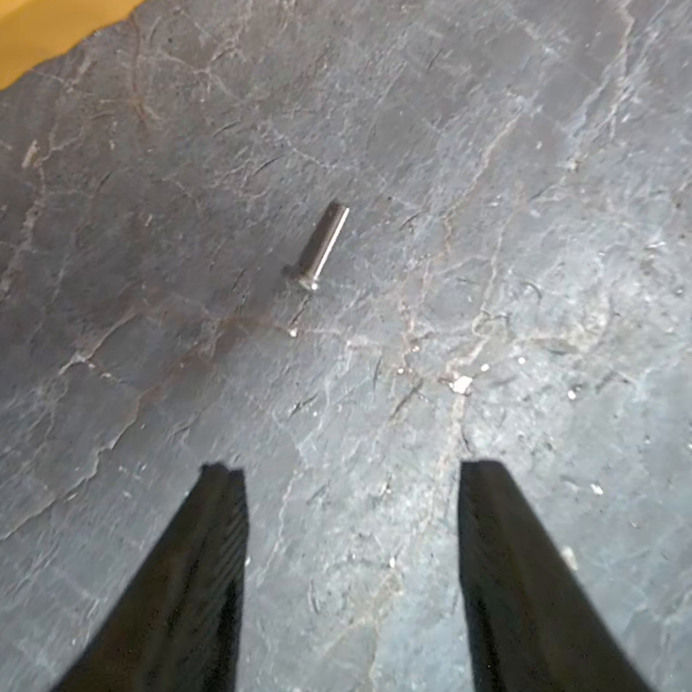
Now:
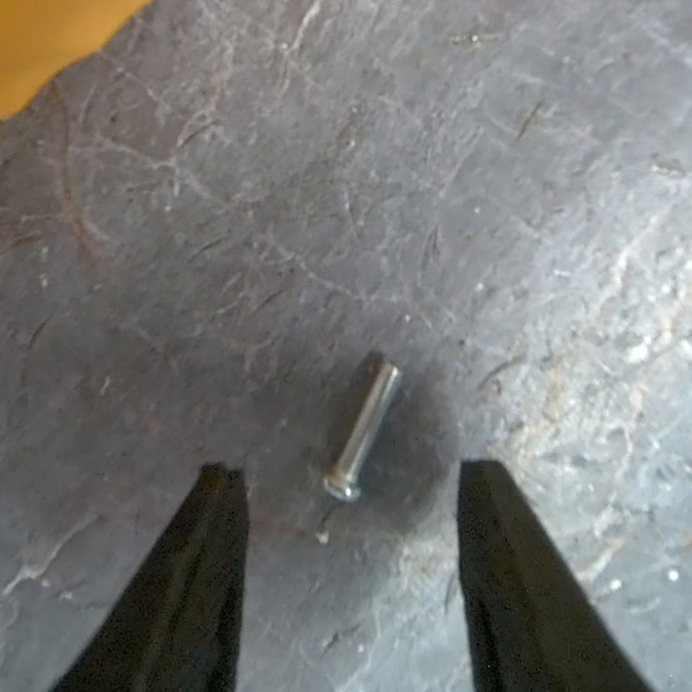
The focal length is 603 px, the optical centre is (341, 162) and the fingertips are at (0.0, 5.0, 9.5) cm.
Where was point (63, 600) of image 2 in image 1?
[103, 378]
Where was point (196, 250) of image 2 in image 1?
[219, 129]
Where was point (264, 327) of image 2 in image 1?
[261, 183]
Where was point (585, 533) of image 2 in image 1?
[465, 330]
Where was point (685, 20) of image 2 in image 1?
[526, 6]
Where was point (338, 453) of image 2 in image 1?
[305, 271]
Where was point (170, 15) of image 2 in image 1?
out of view
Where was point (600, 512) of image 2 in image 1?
[475, 317]
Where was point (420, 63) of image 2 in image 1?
[369, 19]
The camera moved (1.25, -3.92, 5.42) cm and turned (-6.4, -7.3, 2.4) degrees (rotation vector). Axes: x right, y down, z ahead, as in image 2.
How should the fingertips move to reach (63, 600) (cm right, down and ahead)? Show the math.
Match in image 1: (103, 378)
Lens distortion: small
Corrected for the turn = (103, 378) rotated by (6.4, 7.3, -2.4) degrees = (201, 305)
Disparity in y = 305 - 600 = -295 px
Pixels from centre = 305 - 162 = 143 px
Depth = (focal length × move down - pixels from centre × move ahead) / disparity = (603 × (-3.92) - 143 × 5.42) / (-295) = (-2363.76 - 775.06) / (-295) = -3138.82 / (-295) = 10.6 cm
Right of the camera ≈ -4.9 cm
Down from the camera ≈ 7.3 cm
From the fingertips = (right, down, depth) - fingertips = (-4.9, 7.3, 10.6) - (0.0, 5.0, 9.5) = (-4.9, 2.3, 1.1) cm
Between the fingers? no
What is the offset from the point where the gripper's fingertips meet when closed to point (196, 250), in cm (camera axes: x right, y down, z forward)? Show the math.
Match in image 1: (219, 129)
Lens distortion: small
Corrected for the turn = (219, 129) rotated by (6.4, 7.3, -2.4) degrees = (294, 65)
Disparity in y = 65 - 250 = -185 px
Pixels from centre = 65 - 162 = -97 px
Depth = (focal length × move down - pixels from centre × move ahead) / disparity = (603 × (-3.92) - (-97) × 5.42) / (-185) = (-2363.76 - (-525.74)) / (-185) = -1838.02 / (-185) = 9.9 cm
Right of the camera = (x - centre x) × depth / focal length = (196 - 341) × 9.9 / 603 = -2.4 cm
Down from the camera = (y - centre y) × depth / focal length = (250 - 162) × 9.9 / 603 = 1.4 cm
From the fingertips = (right, down, depth) - fingertips = (-2.4, 1.4, 9.9) - (0.0, 5.0, 9.5) = (-2.4, -3.6, 0.4) cm
Between the fingers? no
